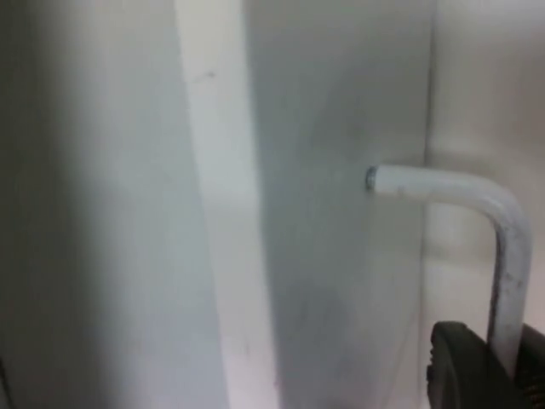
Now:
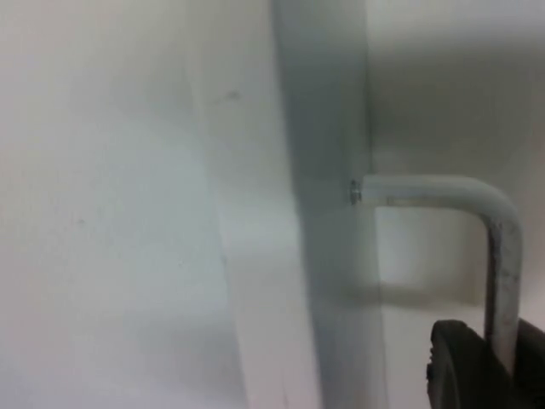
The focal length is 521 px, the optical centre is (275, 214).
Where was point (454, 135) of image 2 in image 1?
out of view
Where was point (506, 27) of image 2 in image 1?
out of view
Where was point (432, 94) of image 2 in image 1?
out of view
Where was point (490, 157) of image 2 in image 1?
out of view
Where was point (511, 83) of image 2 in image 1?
out of view
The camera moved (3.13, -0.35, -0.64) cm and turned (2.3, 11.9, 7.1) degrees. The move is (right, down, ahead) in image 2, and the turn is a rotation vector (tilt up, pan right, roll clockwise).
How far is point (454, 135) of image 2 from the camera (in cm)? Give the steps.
Same point in image 1: out of view, so can't triangulate
Depth ≈ 12.0 cm
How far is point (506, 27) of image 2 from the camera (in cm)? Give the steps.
Same point in image 1: out of view, so can't triangulate
Depth ≈ 10.9 cm
